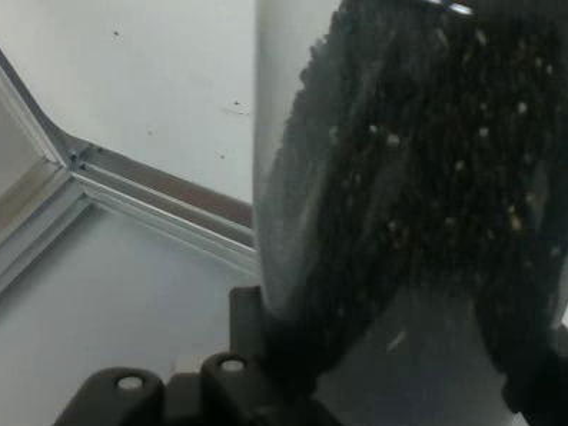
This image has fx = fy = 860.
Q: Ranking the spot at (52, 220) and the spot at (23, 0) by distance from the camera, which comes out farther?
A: spot at (52, 220)
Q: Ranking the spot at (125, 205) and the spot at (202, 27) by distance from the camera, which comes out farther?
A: spot at (125, 205)
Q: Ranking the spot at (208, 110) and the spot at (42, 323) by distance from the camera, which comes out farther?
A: spot at (42, 323)
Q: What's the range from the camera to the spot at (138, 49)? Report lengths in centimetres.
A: 57.8
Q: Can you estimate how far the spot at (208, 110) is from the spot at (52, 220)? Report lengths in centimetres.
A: 49.1
